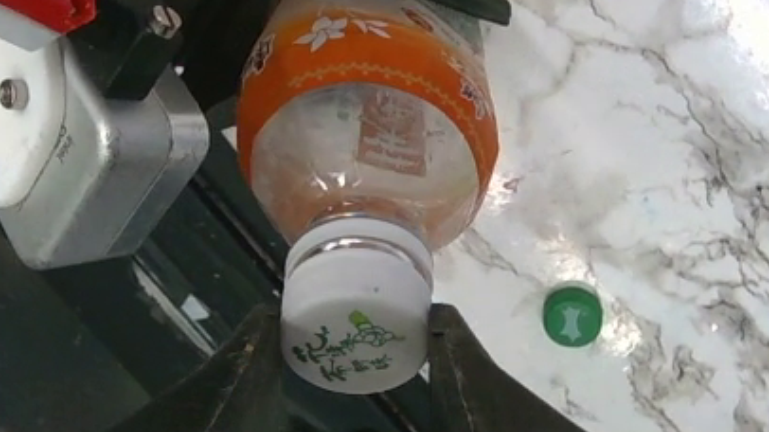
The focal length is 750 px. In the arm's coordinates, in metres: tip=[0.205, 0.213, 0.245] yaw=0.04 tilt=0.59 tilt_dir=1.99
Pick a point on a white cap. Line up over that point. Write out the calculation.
White cap: at (357, 279)
Where the gripper would land: (359, 320)
Error right in the picture ≈ 0.004 m
Error up in the picture ≈ 0.015 m
Picture right, in the arm's axes = (cos(yaw), sin(yaw)) = (cos(0.04), sin(0.04)) = (0.999, 0.040)
Picture up, in the arm's axes = (-sin(yaw), cos(yaw)) = (-0.040, 0.999)
Move = error right × picture right + error up × picture up = 0.004 × (0.999, 0.040) + 0.015 × (-0.040, 0.999) = (0.003, 0.015) m
Goal = tip + move = (0.205, 0.213) + (0.003, 0.015) = (0.208, 0.228) m
Distance to move = √(0.003² + 0.015²) = 0.015 m
Lined up to begin with (within 0.02 m)? 0.015 < 0.02, so yes
